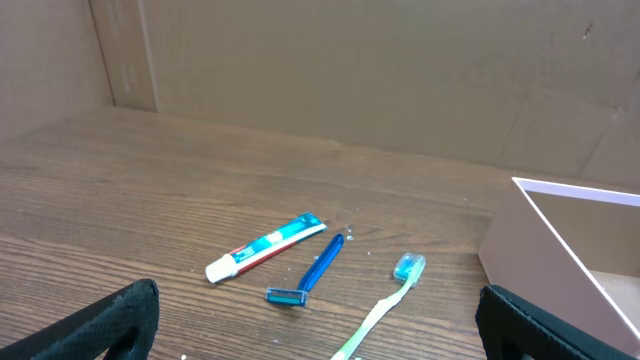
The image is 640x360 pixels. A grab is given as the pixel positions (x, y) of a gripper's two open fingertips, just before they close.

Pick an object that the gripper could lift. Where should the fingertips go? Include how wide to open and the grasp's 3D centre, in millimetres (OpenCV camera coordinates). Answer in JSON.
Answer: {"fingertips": [[252, 236], [288, 268]], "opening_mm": 61, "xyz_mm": [-54, 73, 337]}

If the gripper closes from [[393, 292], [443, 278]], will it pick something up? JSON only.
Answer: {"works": false, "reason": "slips"}

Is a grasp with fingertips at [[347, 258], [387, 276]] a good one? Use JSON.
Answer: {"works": false, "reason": "misses"}

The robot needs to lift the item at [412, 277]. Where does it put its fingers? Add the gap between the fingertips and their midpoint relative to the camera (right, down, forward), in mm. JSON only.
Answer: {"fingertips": [[387, 264], [429, 283]], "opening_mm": 45, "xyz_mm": [88, 95, 332]}

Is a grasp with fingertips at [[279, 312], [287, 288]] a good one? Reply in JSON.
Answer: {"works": true}

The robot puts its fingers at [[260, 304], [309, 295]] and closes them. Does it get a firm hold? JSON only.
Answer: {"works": false, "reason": "slips"}

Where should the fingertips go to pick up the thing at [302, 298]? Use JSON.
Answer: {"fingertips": [[280, 316], [290, 286]]}

